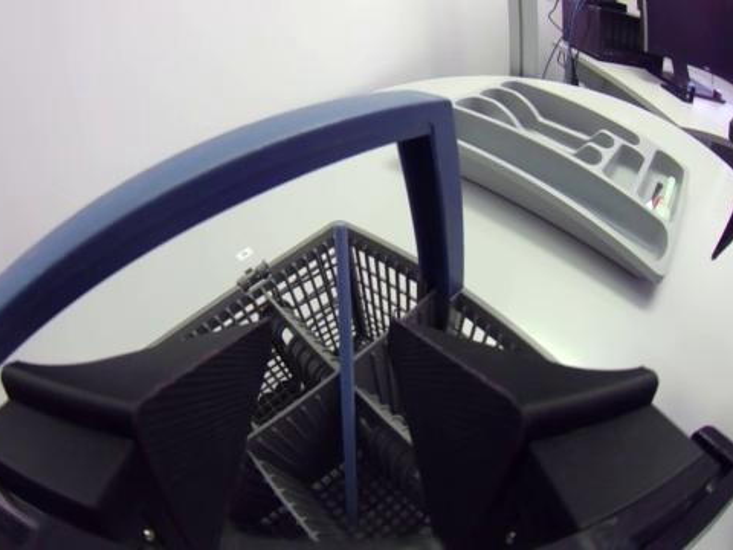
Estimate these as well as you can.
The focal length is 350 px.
Distance from camera to point 200,423: does it exceed 0.12 m?
(A) Yes (B) No

B

Which is at a greater distance from the camera, point 130,347 or point 512,210?
(A) point 130,347 (B) point 512,210

B

Along the viewing direction, how far away is point 148,283?
(A) 3.667 m (B) 0.356 m (C) 1.685 m (D) 0.775 m

B

Which is nearer in depth, point 435,31 or point 333,486?
(A) point 435,31 (B) point 333,486

B

